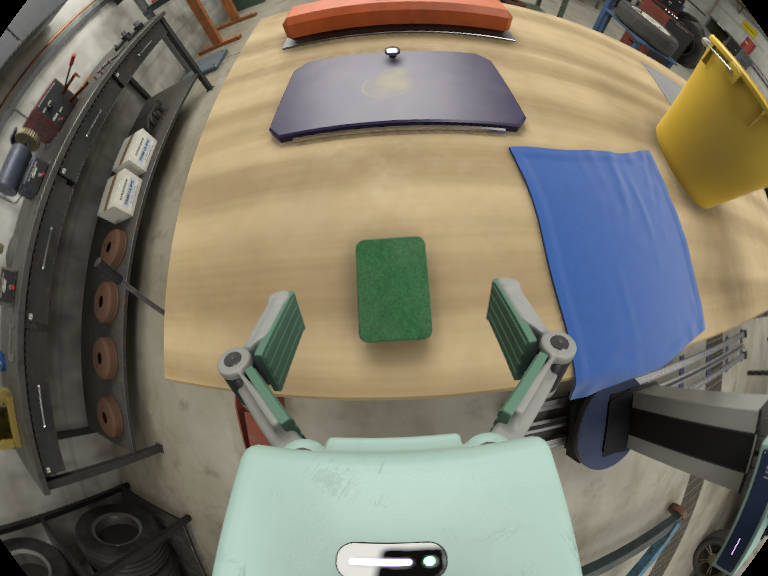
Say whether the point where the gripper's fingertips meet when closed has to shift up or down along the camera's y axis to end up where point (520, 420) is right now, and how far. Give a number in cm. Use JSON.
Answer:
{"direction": "down", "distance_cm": 3.2}

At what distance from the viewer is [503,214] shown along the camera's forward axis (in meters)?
0.284

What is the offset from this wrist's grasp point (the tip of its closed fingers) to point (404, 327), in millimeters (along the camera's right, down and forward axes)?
(13, 26, 102)

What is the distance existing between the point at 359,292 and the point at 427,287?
6.1 cm

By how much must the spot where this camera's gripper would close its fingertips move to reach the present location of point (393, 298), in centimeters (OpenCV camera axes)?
(0.3, 0.1, 10.7)

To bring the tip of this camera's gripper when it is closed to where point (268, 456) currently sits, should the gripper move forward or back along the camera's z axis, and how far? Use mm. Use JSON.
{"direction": "back", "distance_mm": 87}

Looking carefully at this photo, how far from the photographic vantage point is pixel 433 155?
30.2 centimetres

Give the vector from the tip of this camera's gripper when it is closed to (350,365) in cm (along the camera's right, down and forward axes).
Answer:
(-3.8, 6.9, 13.0)

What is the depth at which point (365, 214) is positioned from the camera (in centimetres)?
29.3

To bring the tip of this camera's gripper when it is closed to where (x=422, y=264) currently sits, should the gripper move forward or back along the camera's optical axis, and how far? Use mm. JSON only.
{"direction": "forward", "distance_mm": 111}

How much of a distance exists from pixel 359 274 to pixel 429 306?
0.069 m

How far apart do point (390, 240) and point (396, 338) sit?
8.9 centimetres

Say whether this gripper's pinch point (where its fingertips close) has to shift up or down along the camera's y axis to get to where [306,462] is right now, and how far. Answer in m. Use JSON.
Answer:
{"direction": "down", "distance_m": 0.029}

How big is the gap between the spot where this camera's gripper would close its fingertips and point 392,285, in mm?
109

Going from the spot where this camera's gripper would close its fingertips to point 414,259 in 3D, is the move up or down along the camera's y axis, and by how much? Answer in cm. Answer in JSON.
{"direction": "up", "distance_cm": 3.4}

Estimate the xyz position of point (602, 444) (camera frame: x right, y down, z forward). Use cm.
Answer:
(92.0, 65.9, 77.1)

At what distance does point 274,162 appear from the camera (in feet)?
1.039

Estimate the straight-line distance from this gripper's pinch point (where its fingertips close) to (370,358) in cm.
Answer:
14.5

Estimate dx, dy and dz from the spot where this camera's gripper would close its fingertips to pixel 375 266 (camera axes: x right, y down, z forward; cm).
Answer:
(-1.3, -2.7, 11.3)

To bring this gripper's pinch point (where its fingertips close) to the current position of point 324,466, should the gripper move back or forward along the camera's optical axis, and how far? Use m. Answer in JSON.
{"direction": "back", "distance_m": 0.088}
